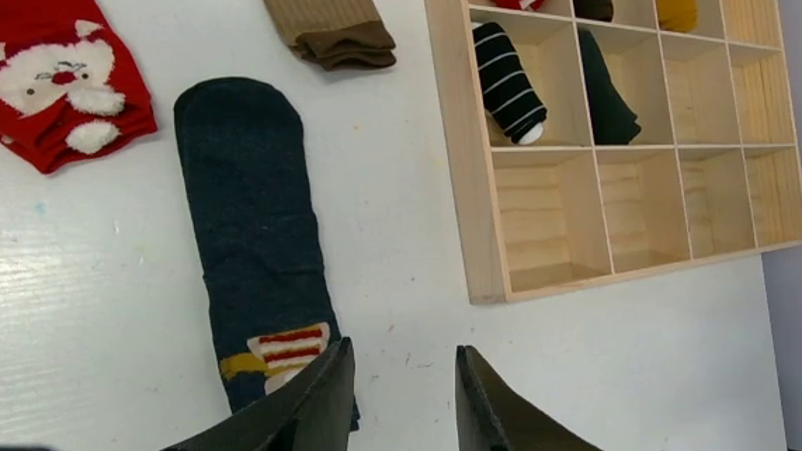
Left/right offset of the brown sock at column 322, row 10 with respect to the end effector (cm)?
7.1 cm left
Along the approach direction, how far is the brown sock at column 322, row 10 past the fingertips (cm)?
31.6 cm
